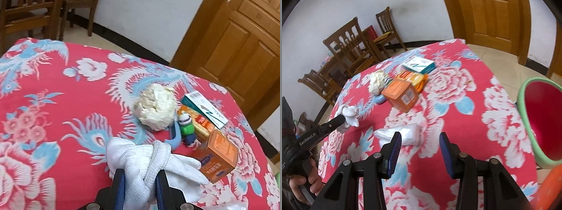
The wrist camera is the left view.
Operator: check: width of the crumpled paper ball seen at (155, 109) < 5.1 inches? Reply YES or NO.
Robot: YES
